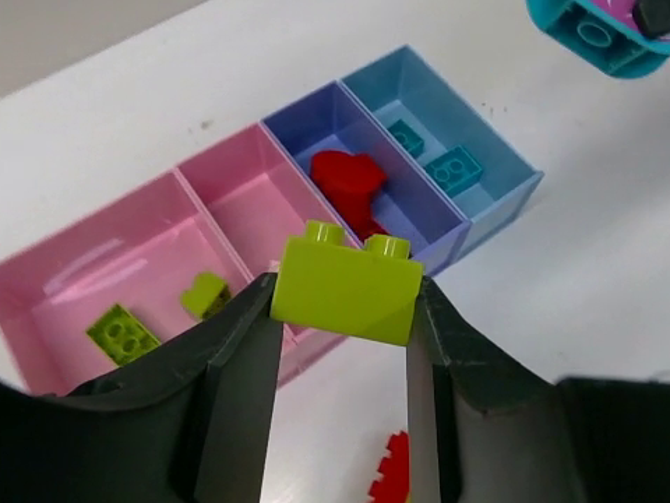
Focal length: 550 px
Q: Find which of the point at (261,155) and the point at (418,341) lies farther from the camera.
A: point at (261,155)
Q: What's the distance to the point at (90,94) from the camera position? Use m. Digits only.
A: 0.53
Q: The point at (518,9) is less than 0.2 m from camera, true? (yes/no)
A: No.
Q: Is the point at (624,365) nearer the camera than the point at (476,471) is? (yes/no)
A: No.
Q: The point at (638,257) closer than 0.95 m to the lens? (yes/no)
A: Yes.
Q: how far away is the point at (638,257) from the point at (261,155)
Use m. Digits only.
A: 0.33
